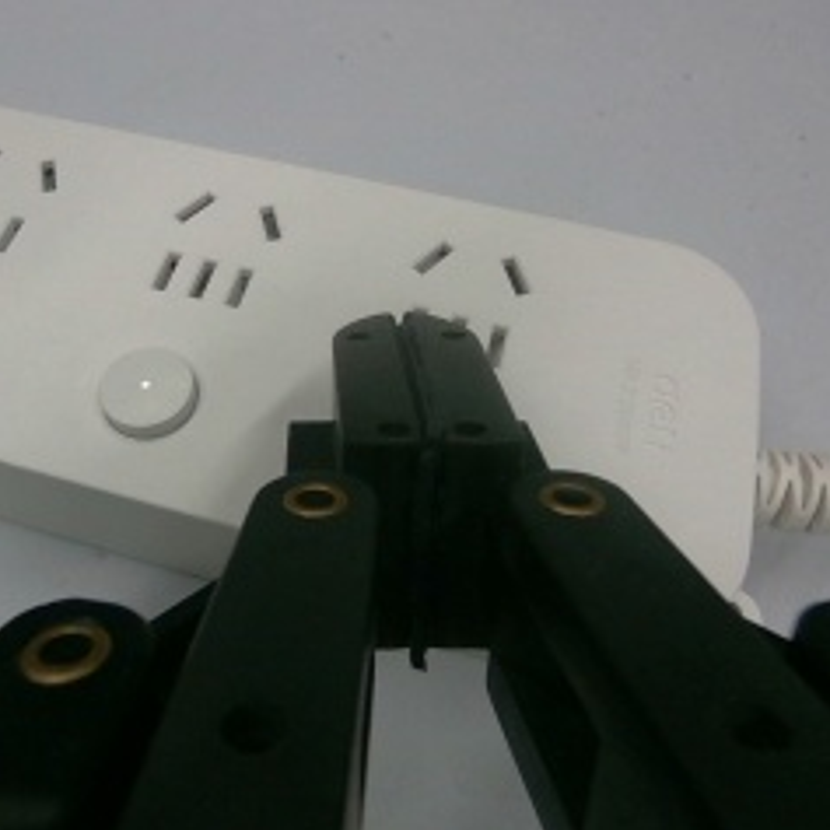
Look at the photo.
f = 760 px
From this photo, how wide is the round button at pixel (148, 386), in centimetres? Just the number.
1.4
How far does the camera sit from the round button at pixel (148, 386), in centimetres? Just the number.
11.4
